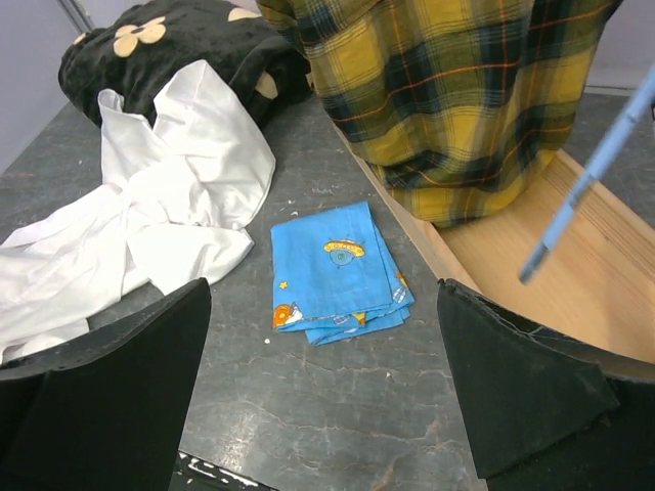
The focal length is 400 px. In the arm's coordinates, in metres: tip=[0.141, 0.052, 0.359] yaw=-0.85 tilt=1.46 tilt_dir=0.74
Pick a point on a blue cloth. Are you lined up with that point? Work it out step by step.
Blue cloth: at (338, 268)
Going straight down, the gripper lands at: (371, 429)
Gap right in the image ≈ -0.031 m
Gap up in the image ≈ 0.201 m
Image right, in the arm's axes = (cos(yaw), sin(yaw)) = (cos(-0.85), sin(-0.85)) = (0.660, -0.751)
Image up, in the arm's axes = (-sin(yaw), cos(yaw)) = (0.751, 0.660)
Move = gap right × image right + gap up × image up = -0.031 × (0.660, -0.751) + 0.201 × (0.751, 0.660) = (0.130, 0.156) m
Target = tip + move = (0.141, 0.052) + (0.130, 0.156) = (0.271, 0.208) m
Distance to move = √(0.130² + 0.156²) = 0.203 m
Lined up (within 0.02 m)? 0.203 ≥ 0.02, so no
